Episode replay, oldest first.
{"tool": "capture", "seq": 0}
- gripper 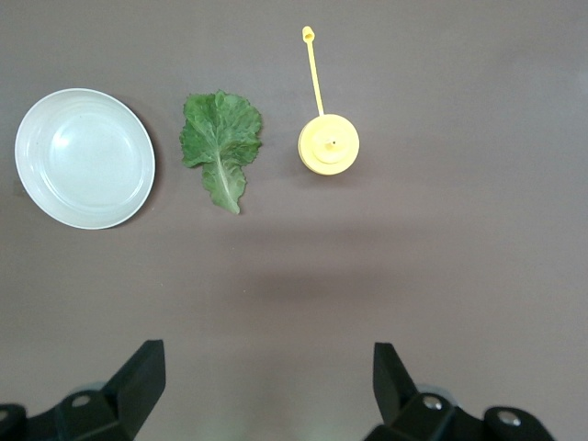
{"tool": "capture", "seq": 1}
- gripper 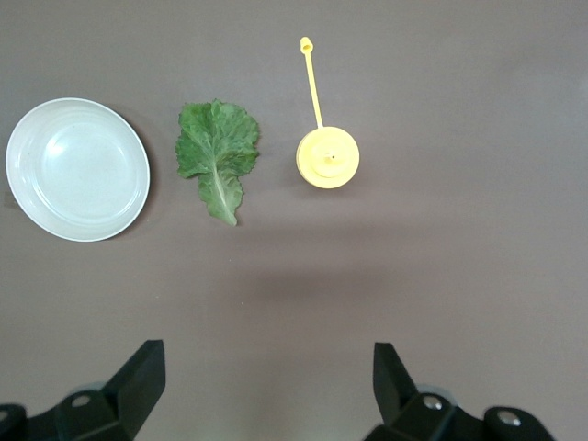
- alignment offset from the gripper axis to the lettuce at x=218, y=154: 93 millimetres to the left / 114 millimetres up
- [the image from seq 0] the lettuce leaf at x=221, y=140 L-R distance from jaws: 92 millimetres to the left
